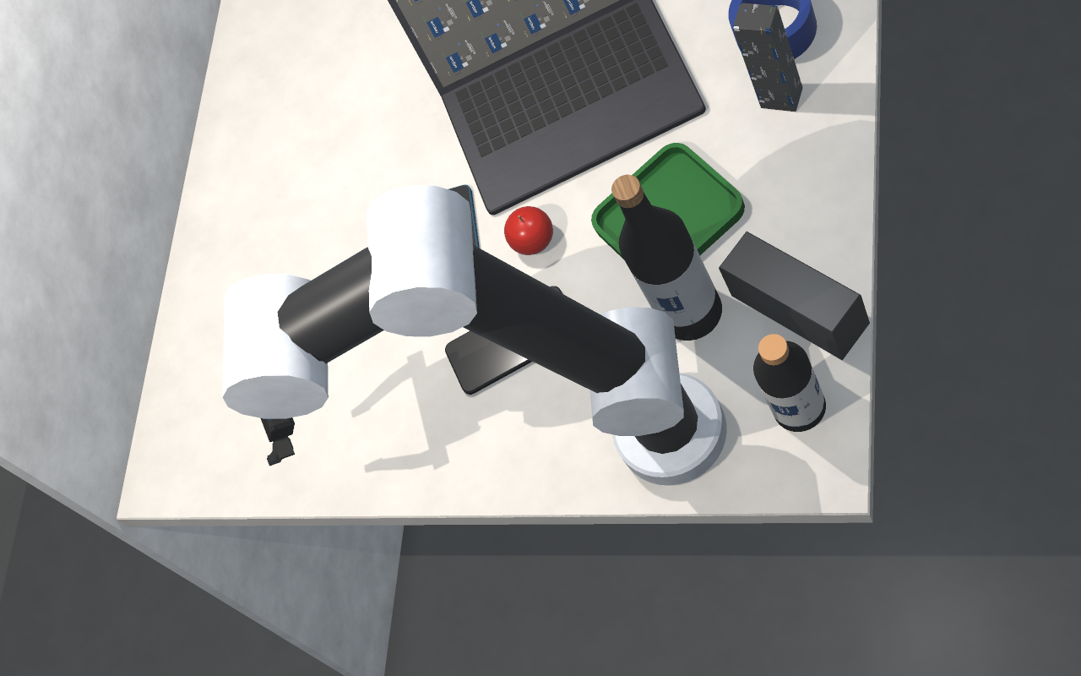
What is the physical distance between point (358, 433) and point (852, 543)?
1.012 meters

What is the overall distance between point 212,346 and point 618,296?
0.540 m

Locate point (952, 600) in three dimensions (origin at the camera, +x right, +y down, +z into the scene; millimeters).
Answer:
(642, 409, 2690)

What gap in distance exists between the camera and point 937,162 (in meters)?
3.012

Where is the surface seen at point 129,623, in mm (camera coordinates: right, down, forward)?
(-742, 515, 3117)

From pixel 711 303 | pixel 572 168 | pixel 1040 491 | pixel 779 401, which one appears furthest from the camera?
pixel 1040 491

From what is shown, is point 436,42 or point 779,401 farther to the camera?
point 436,42

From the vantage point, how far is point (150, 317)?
2251mm

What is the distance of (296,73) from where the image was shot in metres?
2.368

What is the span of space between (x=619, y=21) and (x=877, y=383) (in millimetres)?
933

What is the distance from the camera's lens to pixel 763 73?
204.1 centimetres

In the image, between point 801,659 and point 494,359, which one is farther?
point 801,659

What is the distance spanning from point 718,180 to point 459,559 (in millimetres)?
1118

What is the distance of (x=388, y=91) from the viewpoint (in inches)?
90.79

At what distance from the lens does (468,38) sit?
7.287 feet

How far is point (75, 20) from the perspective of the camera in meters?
2.110

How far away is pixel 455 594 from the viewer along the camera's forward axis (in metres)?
2.948
